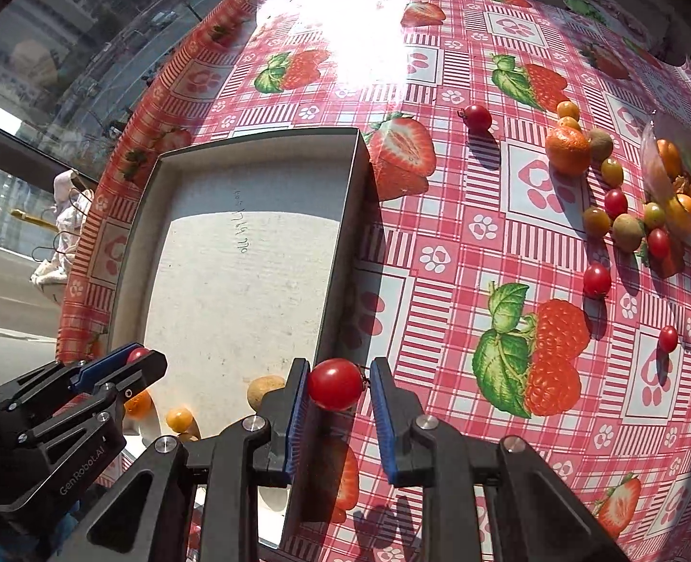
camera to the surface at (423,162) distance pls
20.2 cm
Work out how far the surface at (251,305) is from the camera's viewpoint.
20.7 cm
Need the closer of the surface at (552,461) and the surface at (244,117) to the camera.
the surface at (552,461)
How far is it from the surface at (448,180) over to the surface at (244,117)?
21.7 cm
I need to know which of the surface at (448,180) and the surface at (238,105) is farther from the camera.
the surface at (238,105)
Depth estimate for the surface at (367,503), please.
16.0 cm
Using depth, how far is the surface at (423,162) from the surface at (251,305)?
16.5 cm
